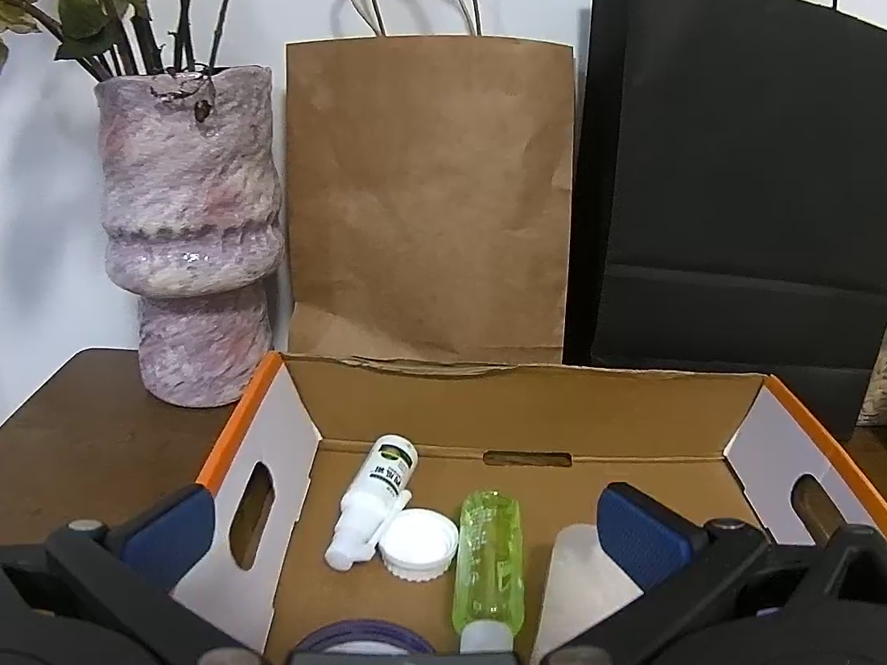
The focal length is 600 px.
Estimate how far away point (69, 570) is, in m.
0.075
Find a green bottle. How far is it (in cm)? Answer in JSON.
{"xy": [488, 567], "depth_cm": 25.9}
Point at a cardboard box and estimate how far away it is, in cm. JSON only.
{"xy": [712, 444], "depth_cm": 37.6}
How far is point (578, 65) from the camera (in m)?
0.411
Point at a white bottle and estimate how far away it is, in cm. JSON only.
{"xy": [377, 494], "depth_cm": 30.9}
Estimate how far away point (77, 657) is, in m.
0.054
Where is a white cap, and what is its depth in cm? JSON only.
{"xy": [484, 636], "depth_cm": 22.4}
